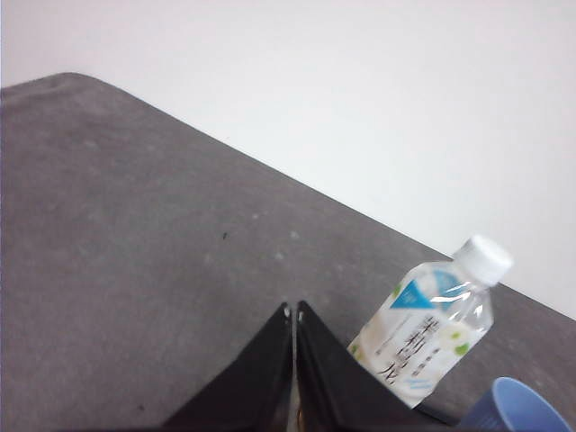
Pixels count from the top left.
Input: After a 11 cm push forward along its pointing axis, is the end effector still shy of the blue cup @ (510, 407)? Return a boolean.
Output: true
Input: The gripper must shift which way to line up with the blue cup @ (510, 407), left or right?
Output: Looks like right.
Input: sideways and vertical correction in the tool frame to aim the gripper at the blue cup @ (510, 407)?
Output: Shift 18.9 cm to the right and 21.3 cm down.
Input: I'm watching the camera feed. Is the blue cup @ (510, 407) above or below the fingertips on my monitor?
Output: In the shot, the blue cup @ (510, 407) is below the fingertips.
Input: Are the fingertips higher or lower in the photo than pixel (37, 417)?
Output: In the photo, the fingertips appear higher than pixel (37, 417).
